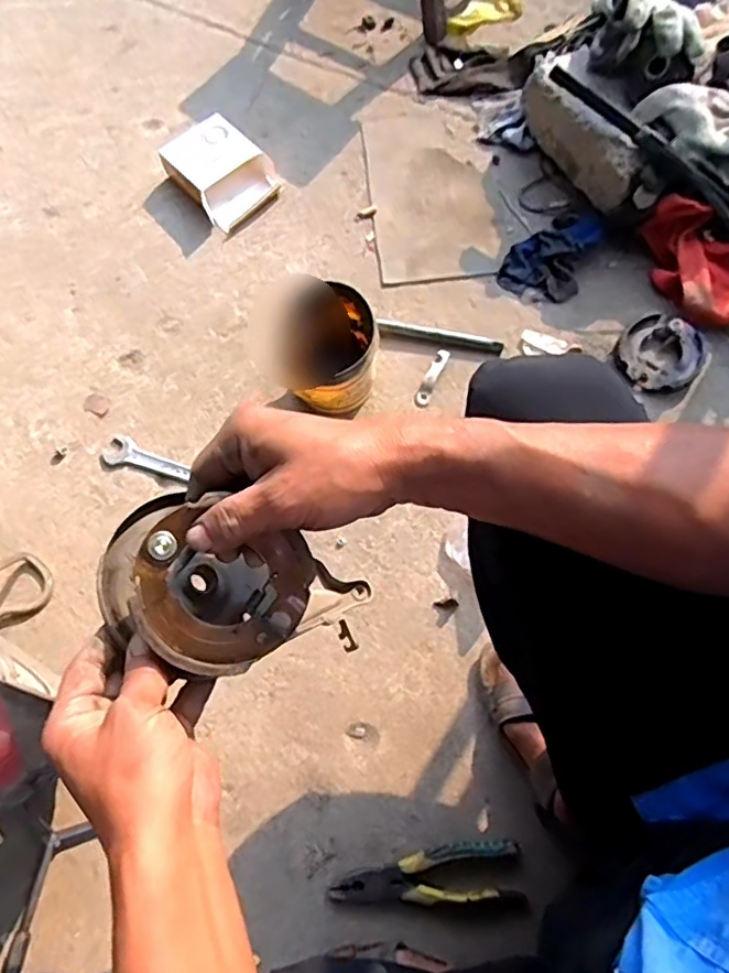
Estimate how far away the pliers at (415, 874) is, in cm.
64.2
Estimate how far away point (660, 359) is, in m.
0.777
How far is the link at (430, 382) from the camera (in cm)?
81.7
